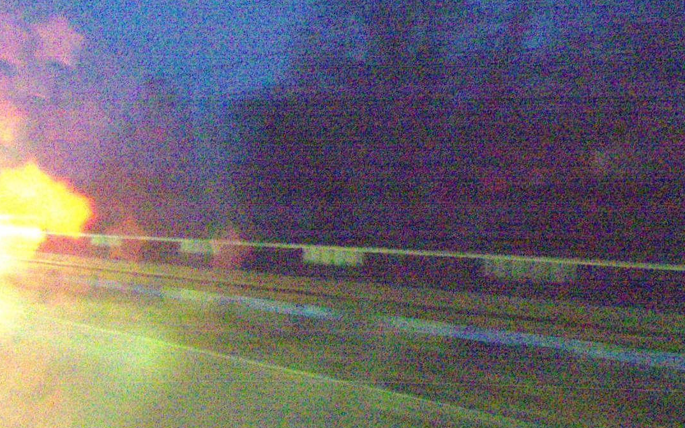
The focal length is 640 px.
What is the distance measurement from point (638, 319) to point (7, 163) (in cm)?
2041

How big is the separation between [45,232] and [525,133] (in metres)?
26.7

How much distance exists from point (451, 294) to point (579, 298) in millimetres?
4587

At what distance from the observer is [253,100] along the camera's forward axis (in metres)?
55.2

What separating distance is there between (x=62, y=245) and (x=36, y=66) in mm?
1742

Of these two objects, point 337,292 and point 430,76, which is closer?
point 337,292

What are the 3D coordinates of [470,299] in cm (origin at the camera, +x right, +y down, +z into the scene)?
(476, 312, 2531)

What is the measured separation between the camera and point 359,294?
89.2 feet

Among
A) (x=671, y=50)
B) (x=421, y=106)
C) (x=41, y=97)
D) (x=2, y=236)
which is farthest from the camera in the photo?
(x=421, y=106)

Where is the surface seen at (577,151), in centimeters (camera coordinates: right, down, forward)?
(904, -243, 2642)

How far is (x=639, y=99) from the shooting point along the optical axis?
30334 millimetres

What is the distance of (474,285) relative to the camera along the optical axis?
1041 inches

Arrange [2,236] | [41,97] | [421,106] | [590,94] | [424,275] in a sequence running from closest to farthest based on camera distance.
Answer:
[2,236]
[41,97]
[590,94]
[424,275]
[421,106]

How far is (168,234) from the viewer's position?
33.4 feet

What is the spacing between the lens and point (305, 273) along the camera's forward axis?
29.5 metres

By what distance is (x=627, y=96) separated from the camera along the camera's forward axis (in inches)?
1314

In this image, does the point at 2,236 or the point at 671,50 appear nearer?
the point at 2,236

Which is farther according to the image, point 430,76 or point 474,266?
point 430,76

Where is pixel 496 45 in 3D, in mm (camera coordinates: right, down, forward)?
(7304, -7963, 31835)

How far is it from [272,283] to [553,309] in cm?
1254

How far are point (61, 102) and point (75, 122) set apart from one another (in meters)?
0.25

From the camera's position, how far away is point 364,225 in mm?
40481

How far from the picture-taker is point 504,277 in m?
26.1
